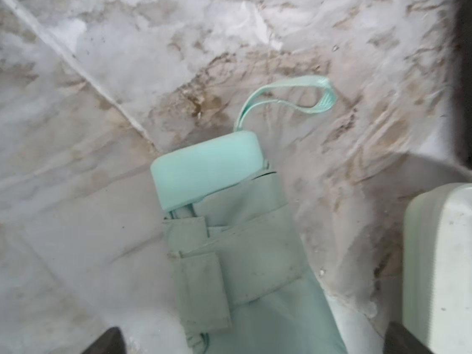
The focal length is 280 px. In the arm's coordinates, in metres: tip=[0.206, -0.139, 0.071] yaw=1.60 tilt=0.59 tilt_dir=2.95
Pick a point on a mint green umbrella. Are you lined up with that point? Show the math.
Mint green umbrella: at (251, 266)
Going straight down, the gripper lands at: (249, 315)
Error right in the picture ≈ 0.001 m
Error up in the picture ≈ 0.018 m
Picture right, in the arm's axes = (cos(yaw), sin(yaw)) = (cos(1.60), sin(1.60)) = (-0.029, 1.000)
Picture up, in the arm's axes = (-sin(yaw), cos(yaw)) = (-1.000, -0.029)
Move = error right × picture right + error up × picture up = 0.001 × (-0.029, 1.000) + 0.018 × (-1.000, -0.029) = (-0.018, 0.000) m
Target = tip + move = (0.206, -0.139) + (-0.018, 0.000) = (0.188, -0.139) m
Distance to move = √((-0.018)² + 0.000²) = 0.018 m
Lined up (within 0.02 m)? 0.018 < 0.02, so yes
